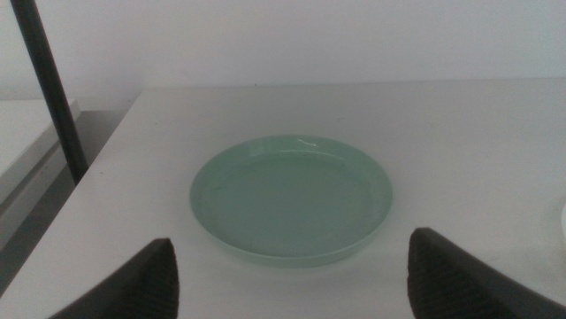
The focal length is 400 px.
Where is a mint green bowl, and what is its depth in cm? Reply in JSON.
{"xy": [292, 194], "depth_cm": 39.0}
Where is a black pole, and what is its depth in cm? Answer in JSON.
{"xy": [54, 97], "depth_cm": 39.6}
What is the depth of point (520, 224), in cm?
34.5
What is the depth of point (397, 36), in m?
0.595
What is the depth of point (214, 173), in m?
0.412
